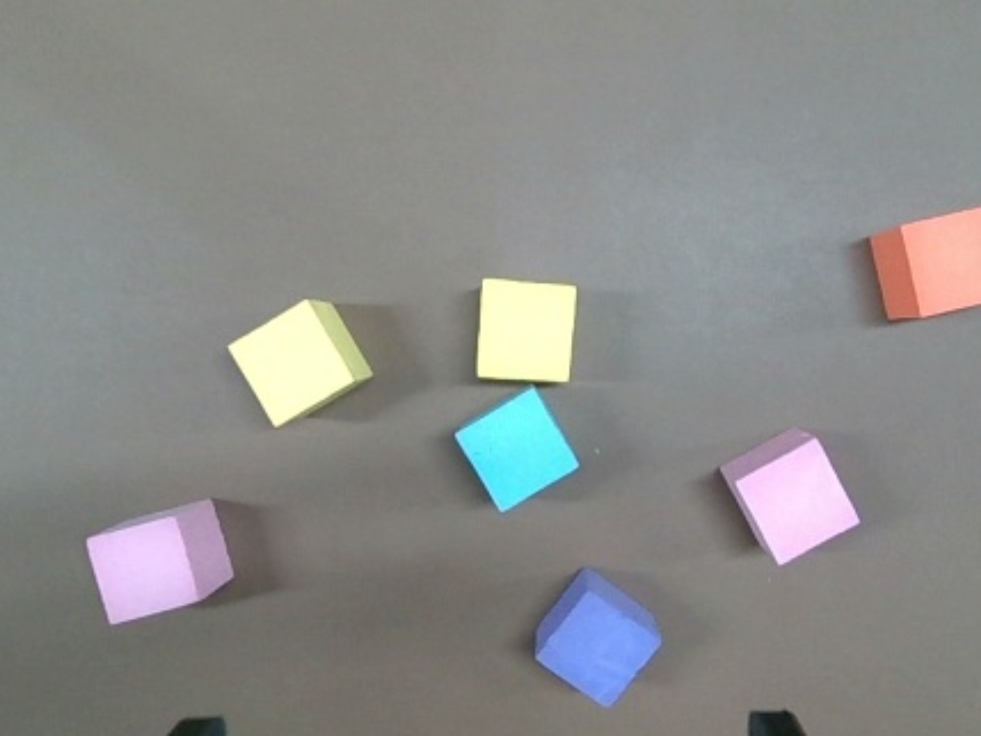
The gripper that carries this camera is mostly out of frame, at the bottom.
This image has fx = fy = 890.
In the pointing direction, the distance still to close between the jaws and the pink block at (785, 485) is 39 cm.
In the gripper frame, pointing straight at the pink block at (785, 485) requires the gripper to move down.
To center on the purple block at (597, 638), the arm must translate right.
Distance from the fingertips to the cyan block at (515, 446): 40 cm.
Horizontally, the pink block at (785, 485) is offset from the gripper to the right.
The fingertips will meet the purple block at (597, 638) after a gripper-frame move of 5 cm right, 14 cm down and 40 cm forward.
